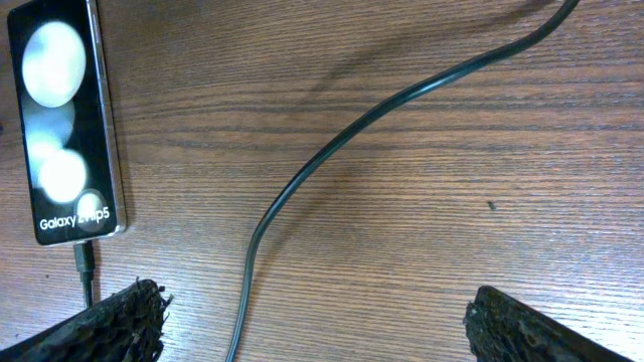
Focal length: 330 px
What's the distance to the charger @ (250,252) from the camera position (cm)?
17 centimetres
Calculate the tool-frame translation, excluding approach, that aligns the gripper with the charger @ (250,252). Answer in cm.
left 4 centimetres and down 3 centimetres
